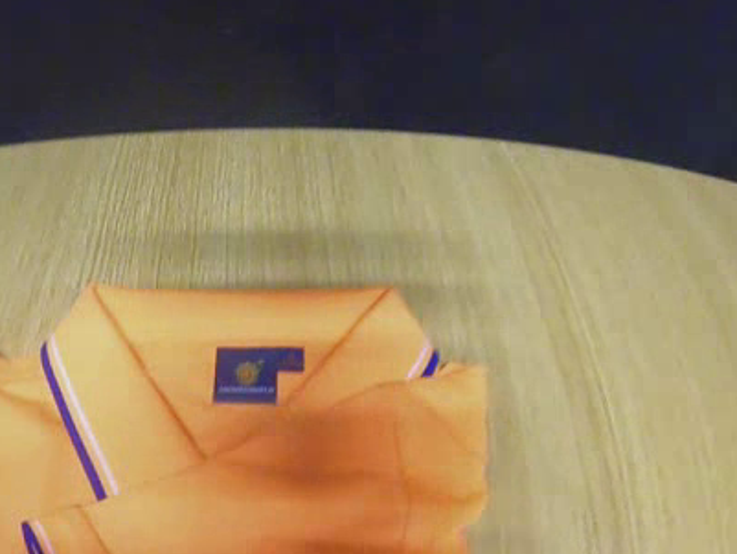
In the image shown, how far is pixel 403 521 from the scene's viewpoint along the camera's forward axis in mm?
206

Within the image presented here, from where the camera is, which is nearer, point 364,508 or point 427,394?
point 364,508

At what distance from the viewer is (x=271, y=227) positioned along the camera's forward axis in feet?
1.059

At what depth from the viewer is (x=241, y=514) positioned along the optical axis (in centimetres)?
20.0

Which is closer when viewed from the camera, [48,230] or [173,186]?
[48,230]

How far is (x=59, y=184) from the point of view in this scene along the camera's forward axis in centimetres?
33.3

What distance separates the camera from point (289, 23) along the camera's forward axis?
31.0 cm

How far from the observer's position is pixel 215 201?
0.333 metres

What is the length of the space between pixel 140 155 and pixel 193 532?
274 mm

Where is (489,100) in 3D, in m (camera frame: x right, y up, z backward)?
(0.089, 0.131, -0.373)

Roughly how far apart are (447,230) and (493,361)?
9.6 cm

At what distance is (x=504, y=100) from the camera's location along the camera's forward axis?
0.372 m

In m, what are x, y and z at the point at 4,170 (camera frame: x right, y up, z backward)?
(-0.237, 0.093, -0.341)

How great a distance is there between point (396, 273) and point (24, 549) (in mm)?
229

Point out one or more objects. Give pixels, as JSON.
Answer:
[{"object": "light wood-grain table", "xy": [662, 437]}]

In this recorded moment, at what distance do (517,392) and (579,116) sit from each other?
234 mm

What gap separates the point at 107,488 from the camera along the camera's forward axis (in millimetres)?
199

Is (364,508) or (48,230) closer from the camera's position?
(364,508)
